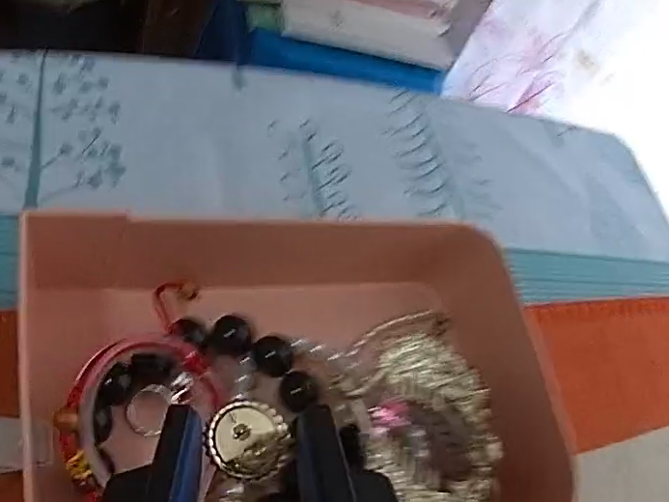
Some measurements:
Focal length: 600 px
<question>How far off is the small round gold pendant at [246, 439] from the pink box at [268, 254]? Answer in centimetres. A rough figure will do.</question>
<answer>10</answer>
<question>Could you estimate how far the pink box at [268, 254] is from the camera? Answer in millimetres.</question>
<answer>216</answer>
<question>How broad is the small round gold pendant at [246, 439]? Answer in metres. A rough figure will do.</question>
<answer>0.02</answer>
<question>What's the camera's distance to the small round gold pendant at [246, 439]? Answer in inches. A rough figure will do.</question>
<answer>5</answer>
